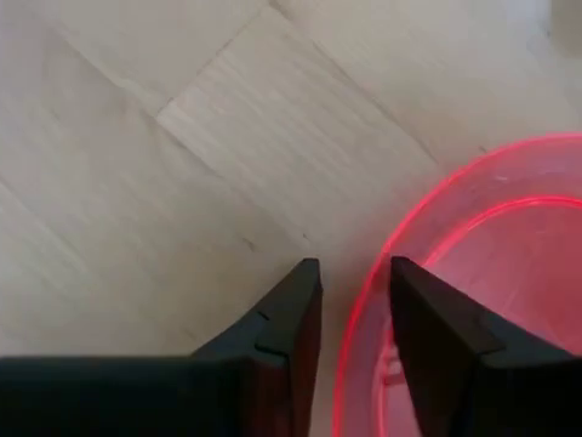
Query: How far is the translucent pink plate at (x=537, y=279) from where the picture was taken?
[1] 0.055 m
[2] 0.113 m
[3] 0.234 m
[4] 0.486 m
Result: [2] 0.113 m
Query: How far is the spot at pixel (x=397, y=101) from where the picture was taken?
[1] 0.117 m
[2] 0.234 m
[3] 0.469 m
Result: [1] 0.117 m
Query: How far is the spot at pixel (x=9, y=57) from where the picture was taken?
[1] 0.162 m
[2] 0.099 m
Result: [2] 0.099 m
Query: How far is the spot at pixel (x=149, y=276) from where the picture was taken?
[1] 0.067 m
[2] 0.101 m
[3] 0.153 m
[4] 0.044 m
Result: [2] 0.101 m
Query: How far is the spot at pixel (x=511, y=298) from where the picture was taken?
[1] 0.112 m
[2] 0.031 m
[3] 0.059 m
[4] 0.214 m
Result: [1] 0.112 m
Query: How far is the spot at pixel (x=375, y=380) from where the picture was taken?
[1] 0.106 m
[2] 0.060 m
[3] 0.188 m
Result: [1] 0.106 m
